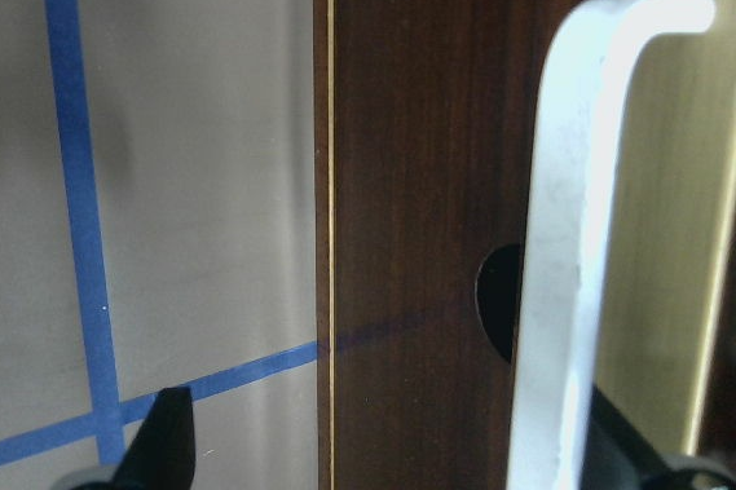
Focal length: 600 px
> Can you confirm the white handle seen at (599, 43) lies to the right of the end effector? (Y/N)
Y.
